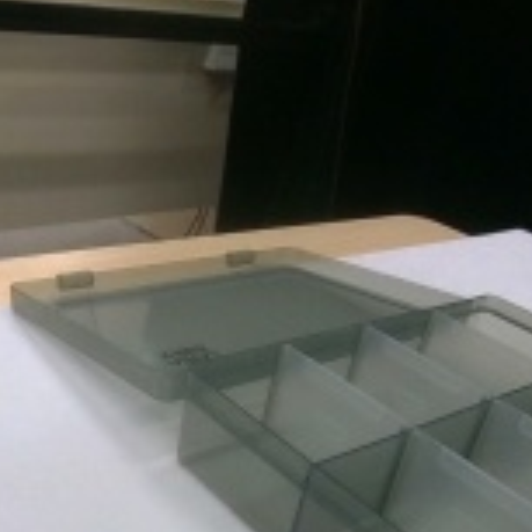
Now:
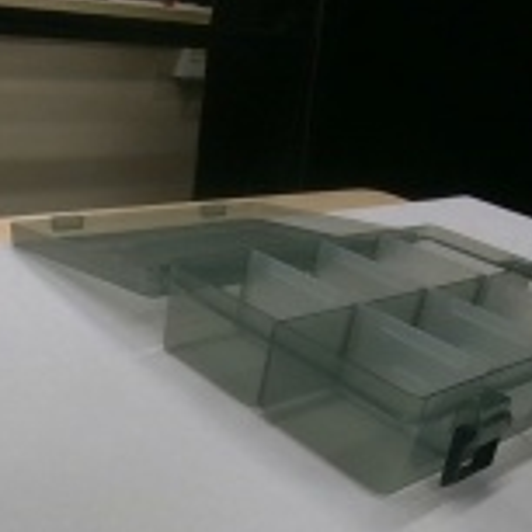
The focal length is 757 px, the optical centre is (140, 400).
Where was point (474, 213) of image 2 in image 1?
[531, 251]
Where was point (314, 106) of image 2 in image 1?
[350, 104]
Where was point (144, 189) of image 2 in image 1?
[169, 185]
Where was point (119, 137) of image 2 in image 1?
[145, 132]
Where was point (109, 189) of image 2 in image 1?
[133, 185]
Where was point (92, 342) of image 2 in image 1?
[94, 451]
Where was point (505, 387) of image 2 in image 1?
out of view
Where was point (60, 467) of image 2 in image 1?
out of view
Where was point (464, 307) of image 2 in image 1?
out of view
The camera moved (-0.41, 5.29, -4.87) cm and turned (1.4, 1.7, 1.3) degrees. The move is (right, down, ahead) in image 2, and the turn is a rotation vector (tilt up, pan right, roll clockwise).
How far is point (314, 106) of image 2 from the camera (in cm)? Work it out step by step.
In image 1: (350, 104)
Lens distortion: small
Without the rotation = (350, 104) rotated by (-1.4, -1.7, -1.3) degrees = (318, 123)
Parallax in y = 123 - 106 = 17 px
Pixels from centre = 123 - 400 = -277 px
Depth = (focal length * move down - pixels from centre * move ahead) / parallax = (757 * 5.29 - (-277) * (-4.87)) / 17 = (4004.53 - 1348.99) / 17 = 2655.54 / 17 = 156.2 cm
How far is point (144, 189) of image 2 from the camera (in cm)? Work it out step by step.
In image 1: (169, 185)
Lens distortion: small
Without the rotation = (169, 185) rotated by (-1.4, -1.7, -1.3) degrees = (142, 205)
Parallax in y = 205 - 189 = 16 px
Pixels from centre = 205 - 400 = -195 px
Depth = (focal length * move down - pixels from centre * move ahead) / parallax = (757 * 5.29 - (-195) * (-4.87)) / 16 = (4004.53 - 949.65) / 16 = 3054.88 / 16 = 190.9 cm
